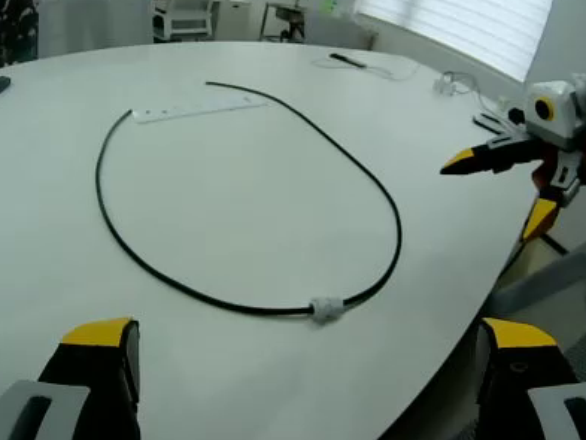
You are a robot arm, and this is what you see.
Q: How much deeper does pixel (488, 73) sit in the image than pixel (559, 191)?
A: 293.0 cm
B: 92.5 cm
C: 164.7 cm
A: C
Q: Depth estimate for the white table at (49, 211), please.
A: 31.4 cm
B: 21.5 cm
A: A
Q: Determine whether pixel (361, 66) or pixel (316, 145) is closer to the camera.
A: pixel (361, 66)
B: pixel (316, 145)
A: B
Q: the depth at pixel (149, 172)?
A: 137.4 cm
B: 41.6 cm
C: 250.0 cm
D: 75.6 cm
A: B
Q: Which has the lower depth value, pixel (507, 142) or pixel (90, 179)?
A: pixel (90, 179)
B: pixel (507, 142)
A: B
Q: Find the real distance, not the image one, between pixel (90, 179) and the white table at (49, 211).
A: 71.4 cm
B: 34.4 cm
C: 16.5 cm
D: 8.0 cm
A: D
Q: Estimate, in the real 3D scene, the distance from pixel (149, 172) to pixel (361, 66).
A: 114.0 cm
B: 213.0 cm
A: A
